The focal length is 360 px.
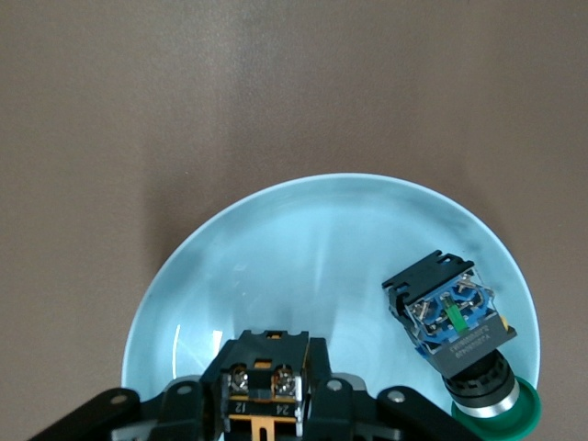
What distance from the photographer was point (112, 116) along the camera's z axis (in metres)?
0.146

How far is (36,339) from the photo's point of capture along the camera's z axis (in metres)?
0.158

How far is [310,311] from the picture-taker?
16.5 cm

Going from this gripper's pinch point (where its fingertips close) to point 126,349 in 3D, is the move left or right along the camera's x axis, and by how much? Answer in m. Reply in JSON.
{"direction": "left", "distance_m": 0.058}

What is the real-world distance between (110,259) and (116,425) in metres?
0.076

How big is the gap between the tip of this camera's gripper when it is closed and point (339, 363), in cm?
3.2

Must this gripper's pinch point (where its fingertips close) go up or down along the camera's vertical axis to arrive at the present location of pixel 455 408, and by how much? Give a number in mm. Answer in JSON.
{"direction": "down", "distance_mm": 26}

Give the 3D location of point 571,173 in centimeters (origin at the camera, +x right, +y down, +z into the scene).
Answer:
(13.2, -2.5, 16.9)

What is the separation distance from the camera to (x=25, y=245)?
15.1 cm

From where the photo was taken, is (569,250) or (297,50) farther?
(569,250)

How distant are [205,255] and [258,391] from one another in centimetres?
5.9

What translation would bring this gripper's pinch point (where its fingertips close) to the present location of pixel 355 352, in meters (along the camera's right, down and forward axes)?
(0.038, -0.001, 0.007)

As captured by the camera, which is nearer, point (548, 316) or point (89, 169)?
point (89, 169)

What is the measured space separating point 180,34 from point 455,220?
5.44 inches

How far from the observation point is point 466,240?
15.7cm

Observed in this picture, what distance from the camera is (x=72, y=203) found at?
150 millimetres

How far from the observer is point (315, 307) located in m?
0.165

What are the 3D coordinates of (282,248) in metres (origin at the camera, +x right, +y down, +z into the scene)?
(-0.006, 0.011, 0.158)

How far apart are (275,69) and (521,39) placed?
0.111 meters

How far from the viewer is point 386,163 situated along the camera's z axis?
0.526 ft

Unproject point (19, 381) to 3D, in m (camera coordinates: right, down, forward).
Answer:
(-0.125, 0.071, 0.160)

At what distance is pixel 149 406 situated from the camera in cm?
11.2

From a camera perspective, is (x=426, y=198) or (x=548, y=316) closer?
(x=426, y=198)

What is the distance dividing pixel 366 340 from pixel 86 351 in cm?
12.9

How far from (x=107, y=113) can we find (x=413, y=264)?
5.84 inches
